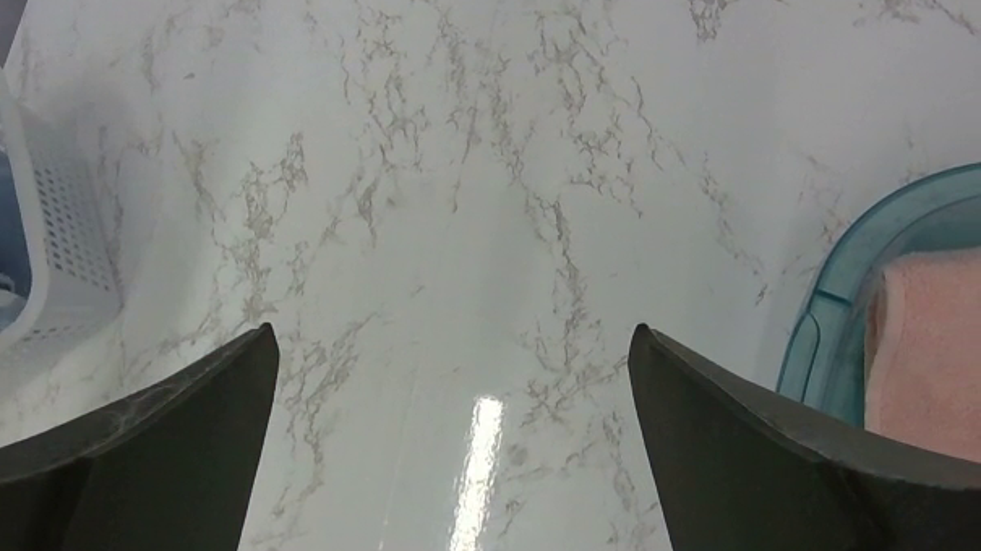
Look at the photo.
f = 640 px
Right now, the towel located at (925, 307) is 24.1 centimeters from the gripper tips.
